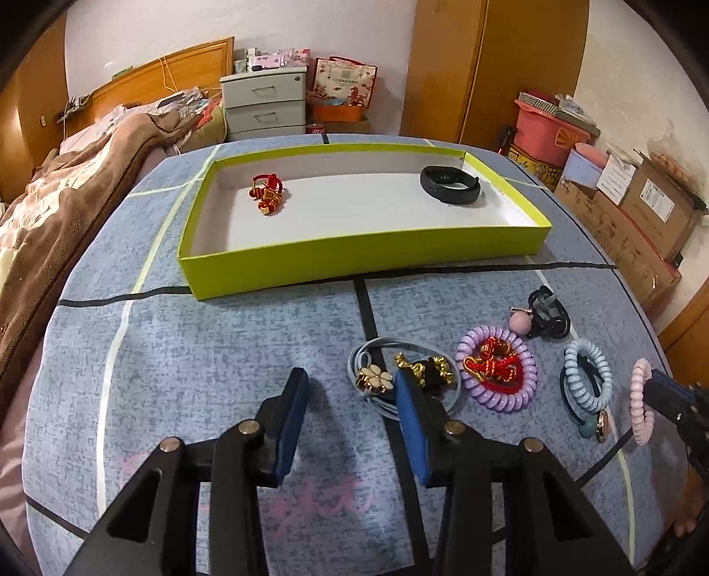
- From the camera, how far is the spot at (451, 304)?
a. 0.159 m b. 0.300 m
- a
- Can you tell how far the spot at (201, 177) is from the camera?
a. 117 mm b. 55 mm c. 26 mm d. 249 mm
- d
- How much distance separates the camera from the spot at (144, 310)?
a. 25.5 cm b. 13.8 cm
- b
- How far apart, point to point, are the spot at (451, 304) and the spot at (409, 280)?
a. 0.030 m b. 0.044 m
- a
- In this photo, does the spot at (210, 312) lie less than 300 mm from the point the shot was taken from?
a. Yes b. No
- a
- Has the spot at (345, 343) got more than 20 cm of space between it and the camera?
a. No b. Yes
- a
